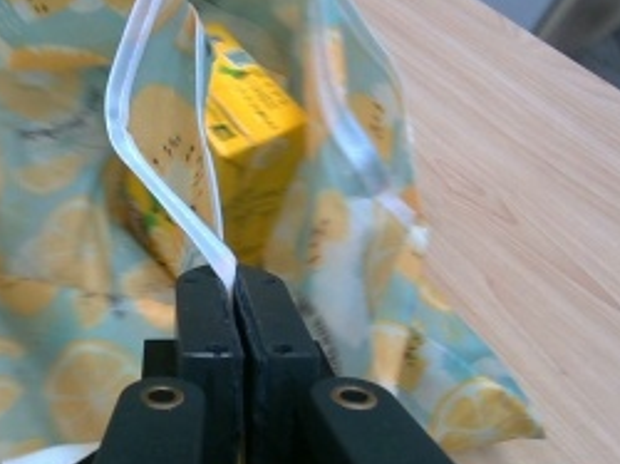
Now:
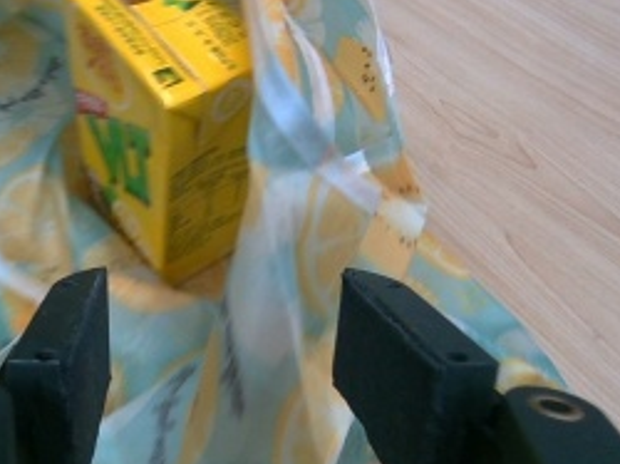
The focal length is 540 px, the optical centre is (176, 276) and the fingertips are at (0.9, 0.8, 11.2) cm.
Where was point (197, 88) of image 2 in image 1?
[245, 142]
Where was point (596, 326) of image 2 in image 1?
[561, 364]
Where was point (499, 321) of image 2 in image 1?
[476, 349]
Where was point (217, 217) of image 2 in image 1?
[242, 246]
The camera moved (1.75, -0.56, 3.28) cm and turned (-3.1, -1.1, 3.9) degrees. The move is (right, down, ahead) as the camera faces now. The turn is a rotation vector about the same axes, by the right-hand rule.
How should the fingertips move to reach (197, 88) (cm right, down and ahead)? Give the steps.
Same point in image 1: (245, 142)
Lens distortion: small
Without the rotation = (245, 142) rotated by (3.1, 1.1, -3.9) degrees = (246, 105)
Parallax in x = 246 − 197 = 49 px
Pixels from centre = 246 − 176 = 70 px
Depth = (focal length × move right − pixels from centre × move ahead) ÷ parallax = (540 × 1.75 − 70 × 3.28) ÷ 49 = (945 − 229.6) ÷ 49 = 715.4 ÷ 49 = 14.6 cm
Right of the camera = (x − centre x) × depth ÷ focal length = (197 − 176) × 14.6 ÷ 540 = 0.6 cm
Down from the camera = (y − centre y) × depth ÷ focal length = (88 − 276) × 14.6 ÷ 540 = -5.1 cm
Offset = (right, down, depth) − fingertips = (0.6, -5.1, 14.6) − (0.9, 0.8, 11.2) = (-0.3, -5.9, 3.4) cm
Between the fingers? no
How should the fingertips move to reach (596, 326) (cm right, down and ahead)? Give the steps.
Same point in image 1: (561, 364)
Lens distortion: small
Without the rotation = (561, 364) rotated by (3.1, 1.1, -3.9) degrees = (579, 308)
Parallax in y = 308 − 326 = -18 px
Pixels from centre = 308 − 276 = 32 px
Depth = (focal length × move down − pixels from centre × move ahead) ÷ parallax = (540 × (-0.56) − 32 × 3.28) ÷ (-18) = (-302.4 − 104.96) ÷ (-18) = -407.36 ÷ (-18) = 22.6 cm
Right of the camera ≈ 17.8 cm
Down from the camera ≈ 2.1 cm
Offset = (right, down, depth) − fingertips = (17.8, 2.1, 22.6) − (0.9, 0.8, 11.2) = (16.9, 1.3, 11.4) cm
Between the fingers? no
